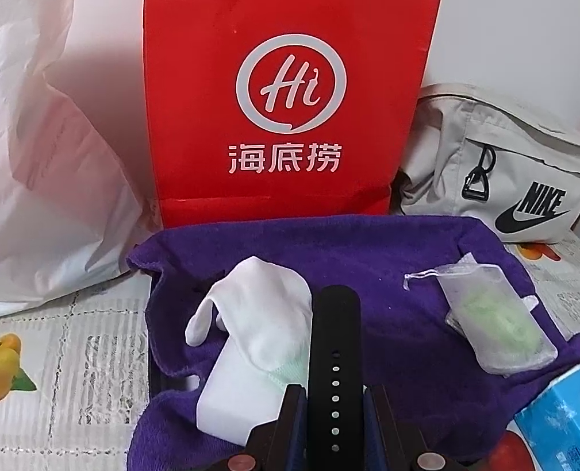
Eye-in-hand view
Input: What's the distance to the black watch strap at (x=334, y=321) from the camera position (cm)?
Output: Maybe 13.7 cm.
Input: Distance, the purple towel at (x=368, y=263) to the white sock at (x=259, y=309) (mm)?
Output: They're about 158 mm apart.
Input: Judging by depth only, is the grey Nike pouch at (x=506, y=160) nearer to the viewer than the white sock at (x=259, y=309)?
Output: No.
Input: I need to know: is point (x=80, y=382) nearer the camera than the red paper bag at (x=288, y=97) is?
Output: Yes.
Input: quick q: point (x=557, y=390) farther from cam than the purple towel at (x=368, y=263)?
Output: No.
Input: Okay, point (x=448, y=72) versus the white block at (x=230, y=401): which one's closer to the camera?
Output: Pretty sure it's the white block at (x=230, y=401).
